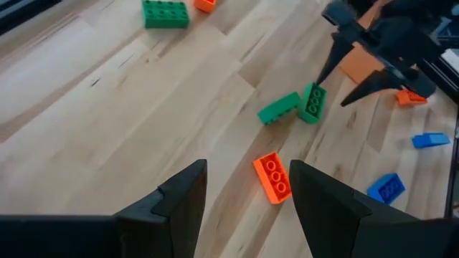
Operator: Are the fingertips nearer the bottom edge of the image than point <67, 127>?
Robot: Yes.
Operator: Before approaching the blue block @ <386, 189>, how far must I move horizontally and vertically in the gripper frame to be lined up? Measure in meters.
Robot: Move the gripper 0.251 m right and 0.170 m down.
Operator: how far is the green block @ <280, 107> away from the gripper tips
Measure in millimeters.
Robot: approx 251 mm
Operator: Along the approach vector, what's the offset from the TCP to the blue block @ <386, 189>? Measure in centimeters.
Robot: 23.6 cm more.
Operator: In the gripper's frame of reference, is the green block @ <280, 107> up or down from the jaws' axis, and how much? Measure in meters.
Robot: Go 0.030 m down.
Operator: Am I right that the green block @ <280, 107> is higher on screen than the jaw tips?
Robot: Yes.
